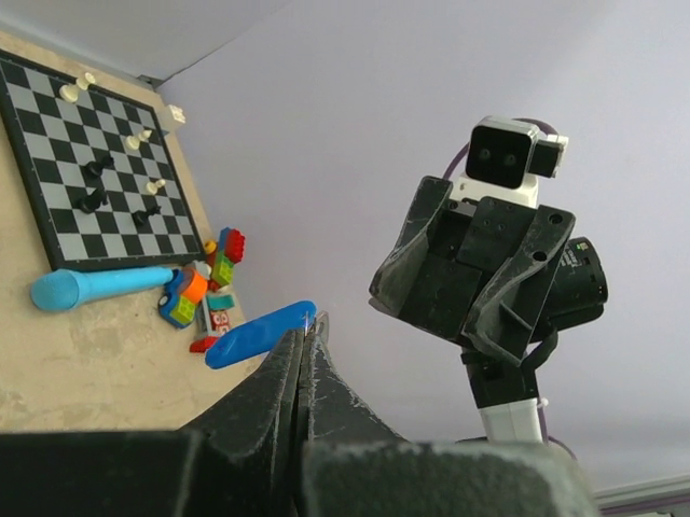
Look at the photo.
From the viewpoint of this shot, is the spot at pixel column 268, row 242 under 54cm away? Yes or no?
No.
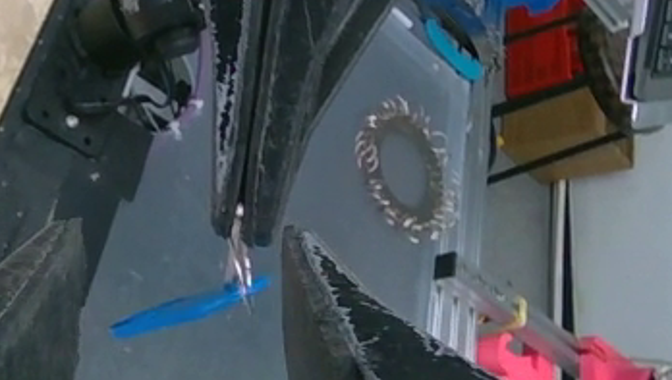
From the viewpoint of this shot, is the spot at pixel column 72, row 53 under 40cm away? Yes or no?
No.
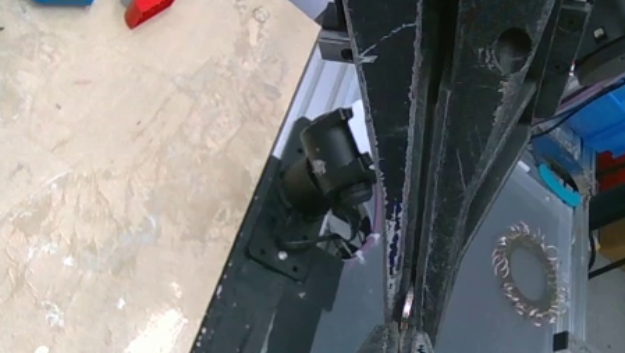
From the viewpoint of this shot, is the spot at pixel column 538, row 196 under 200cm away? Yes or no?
Yes.
